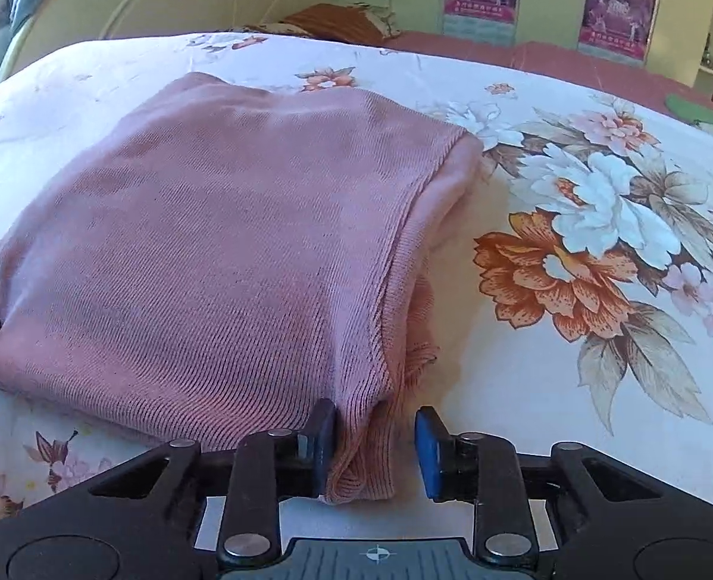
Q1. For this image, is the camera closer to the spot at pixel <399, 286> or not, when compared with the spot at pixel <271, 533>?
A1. No.

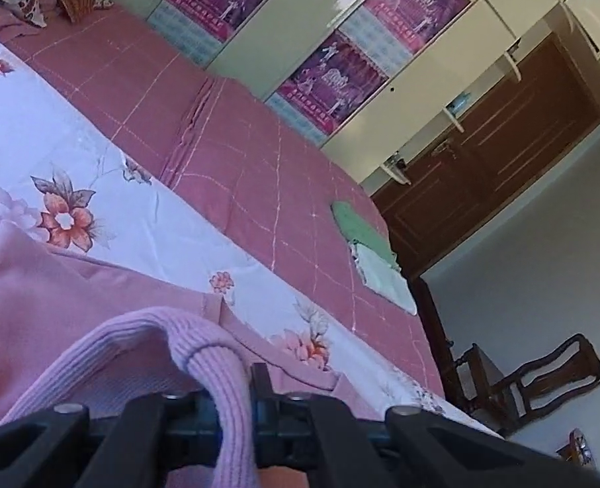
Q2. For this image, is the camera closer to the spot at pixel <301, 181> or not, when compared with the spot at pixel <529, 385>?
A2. Yes.

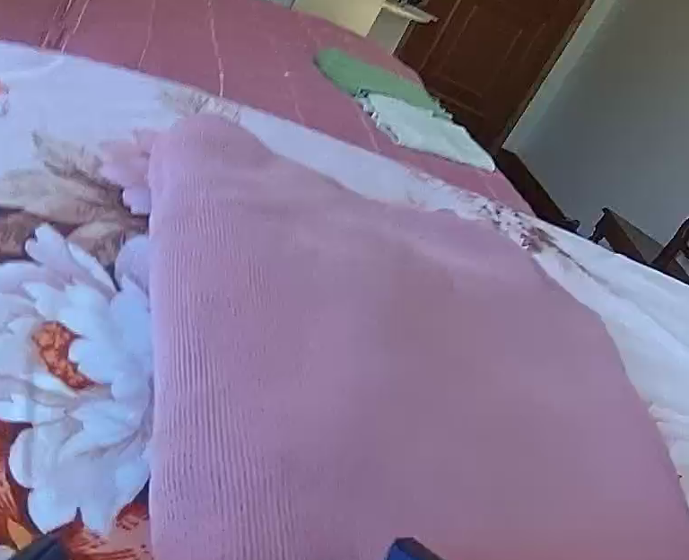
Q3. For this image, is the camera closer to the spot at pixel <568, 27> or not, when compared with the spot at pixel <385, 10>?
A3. No.

